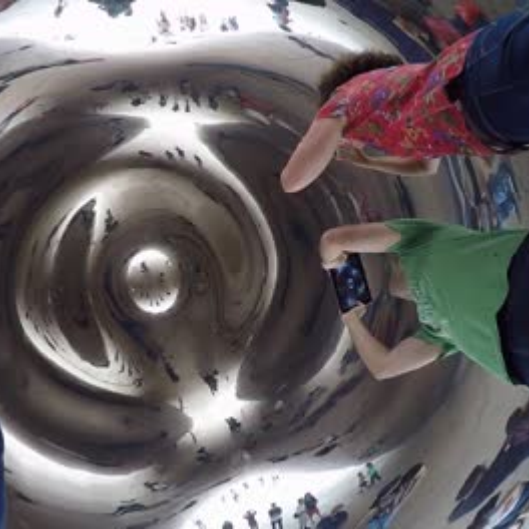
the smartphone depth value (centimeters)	424
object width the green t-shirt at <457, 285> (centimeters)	42
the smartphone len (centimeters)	16
